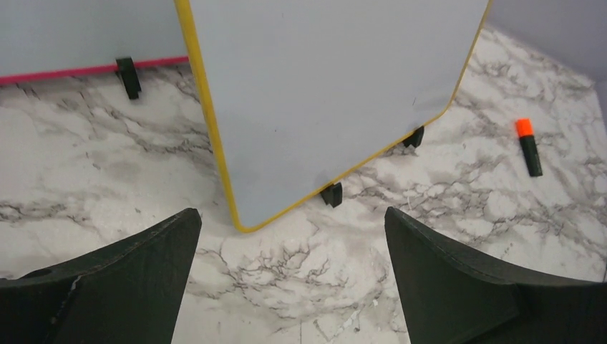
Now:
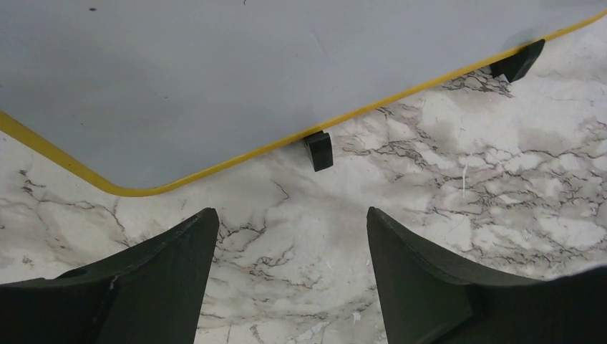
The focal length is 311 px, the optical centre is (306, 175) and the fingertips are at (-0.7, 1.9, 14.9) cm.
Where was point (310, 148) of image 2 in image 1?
[325, 197]
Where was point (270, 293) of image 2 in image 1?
[320, 294]
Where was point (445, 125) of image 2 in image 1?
[390, 175]
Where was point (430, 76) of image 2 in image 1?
[377, 147]
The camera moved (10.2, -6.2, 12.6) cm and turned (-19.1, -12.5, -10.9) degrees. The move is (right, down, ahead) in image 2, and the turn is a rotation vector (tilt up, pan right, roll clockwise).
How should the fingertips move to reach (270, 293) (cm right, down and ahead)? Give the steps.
In image 1: (320, 294)
Lens distortion: small
With the camera's turn undone = (320, 294) rotated by (19.1, 12.5, 10.9) degrees = (374, 194)
Shift in x = 374 − 270 = 104 px
Pixels from centre = 374 − 306 = 68 px
Depth = (focal length × move right − pixels from centre × move ahead) ÷ shift = (311 × 10.2 − 68 × 12.6) ÷ 104 = (3172.2 − 856.8) ÷ 104 = 2315.4 ÷ 104 = 22.3 cm
Right of the camera = (x − centre x) × depth ÷ focal length = (270 − 306) × 22.3 ÷ 311 = -2.6 cm
Down from the camera = (y − centre y) × depth ÷ focal length = (293 − 175) × 22.3 ÷ 311 = 8.5 cm
From the fingertips = (right, down, depth) − fingertips = (-2.6, 8.5, 22.3) − (-0.7, 1.9, 14.9) = (-1.9, 6.6, 7.4) cm
Between the fingers? no
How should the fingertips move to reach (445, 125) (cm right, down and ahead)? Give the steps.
In image 1: (390, 175)
Lens distortion: small
With the camera's turn undone = (390, 175) rotated by (19.1, 12.5, 10.9) degrees = (485, 89)
Shift in x = 485 − 445 = 40 px
Pixels from centre = 485 − 306 = 179 px
Depth = (focal length × move right − pixels from centre × move ahead) ÷ shift = (311 × 10.2 − 179 × 12.6) ÷ 40 = (3172.2 − 2255.4) ÷ 40 = 916.8 ÷ 40 = 22.9 cm
Right of the camera = (x − centre x) × depth ÷ focal length = (445 − 306) × 22.9 ÷ 311 = 10.2 cm
Down from the camera = (y − centre y) × depth ÷ focal length = (125 − 175) × 22.9 ÷ 311 = -3.7 cm
From the fingertips = (right, down, depth) − fingertips = (10.2, -3.7, 22.9) − (-0.7, 1.9, 14.9) = (10.9, -5.6, 8.0) cm
Between the fingers? no
